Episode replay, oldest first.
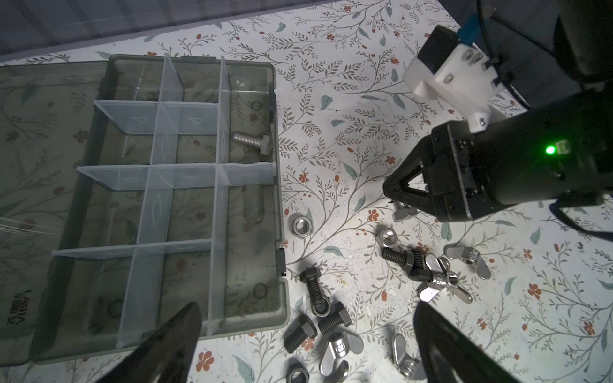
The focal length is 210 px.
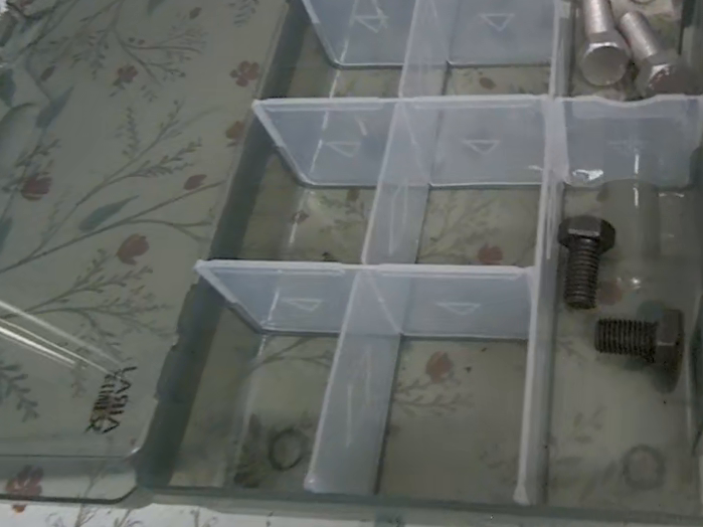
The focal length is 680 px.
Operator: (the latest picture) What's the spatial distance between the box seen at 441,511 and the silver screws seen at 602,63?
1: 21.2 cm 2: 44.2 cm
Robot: 1
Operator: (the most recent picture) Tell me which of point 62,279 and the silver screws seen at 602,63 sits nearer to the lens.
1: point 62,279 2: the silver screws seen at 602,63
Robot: 2
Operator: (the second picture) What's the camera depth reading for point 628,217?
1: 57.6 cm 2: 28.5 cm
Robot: 2
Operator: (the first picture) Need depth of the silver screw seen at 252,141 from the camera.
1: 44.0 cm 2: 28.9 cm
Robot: 2
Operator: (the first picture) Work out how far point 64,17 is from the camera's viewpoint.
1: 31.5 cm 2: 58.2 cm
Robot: 1
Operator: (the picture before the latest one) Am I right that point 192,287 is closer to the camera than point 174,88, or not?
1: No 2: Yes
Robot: 2
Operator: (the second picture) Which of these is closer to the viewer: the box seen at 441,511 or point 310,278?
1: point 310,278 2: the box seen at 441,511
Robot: 2
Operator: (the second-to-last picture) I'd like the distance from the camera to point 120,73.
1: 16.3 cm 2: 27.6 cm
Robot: 2
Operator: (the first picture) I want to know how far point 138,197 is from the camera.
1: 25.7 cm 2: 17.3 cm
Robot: 1
